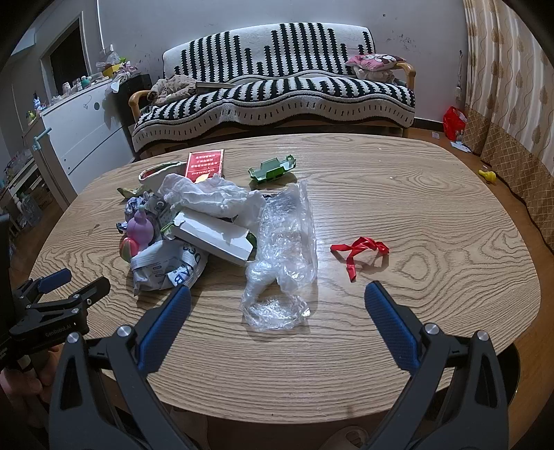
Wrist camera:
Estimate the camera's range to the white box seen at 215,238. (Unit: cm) Around 22.3 cm.
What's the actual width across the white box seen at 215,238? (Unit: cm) Around 3.8 cm.
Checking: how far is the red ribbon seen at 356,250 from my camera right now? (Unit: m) Around 0.225 m.
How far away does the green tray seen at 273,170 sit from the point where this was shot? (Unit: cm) Around 34.4 cm.
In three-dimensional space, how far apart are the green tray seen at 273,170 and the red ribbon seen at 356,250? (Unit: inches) Around 7.6 in.
